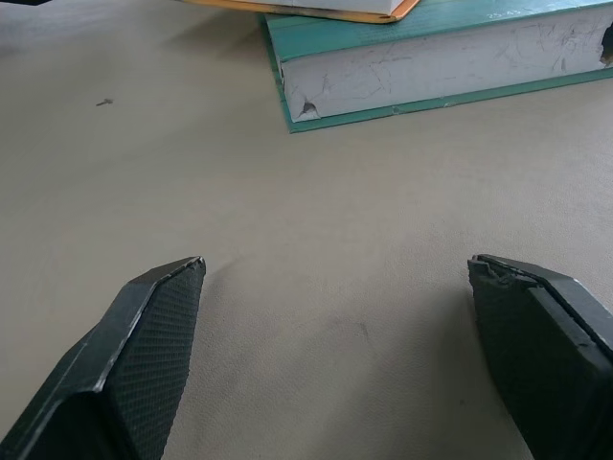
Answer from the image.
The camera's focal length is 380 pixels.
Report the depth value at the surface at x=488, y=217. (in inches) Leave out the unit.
4.6
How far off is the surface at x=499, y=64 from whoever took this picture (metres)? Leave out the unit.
0.152
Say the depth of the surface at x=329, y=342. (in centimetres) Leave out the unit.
9.4
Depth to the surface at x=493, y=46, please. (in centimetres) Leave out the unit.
14.6
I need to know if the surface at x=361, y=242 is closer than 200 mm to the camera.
Yes.
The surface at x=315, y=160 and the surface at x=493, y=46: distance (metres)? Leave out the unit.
0.083
